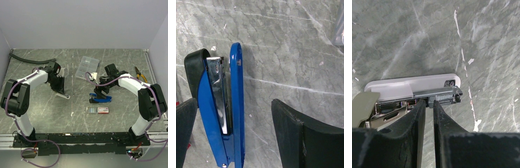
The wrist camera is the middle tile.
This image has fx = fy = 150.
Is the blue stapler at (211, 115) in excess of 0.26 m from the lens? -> no
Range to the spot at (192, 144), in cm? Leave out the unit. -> 20.6
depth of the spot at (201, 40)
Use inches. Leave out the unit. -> 7.1
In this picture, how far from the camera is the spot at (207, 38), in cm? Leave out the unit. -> 17.9
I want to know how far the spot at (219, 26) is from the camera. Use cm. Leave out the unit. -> 17.7
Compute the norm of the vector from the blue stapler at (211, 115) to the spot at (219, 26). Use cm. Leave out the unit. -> 10.7
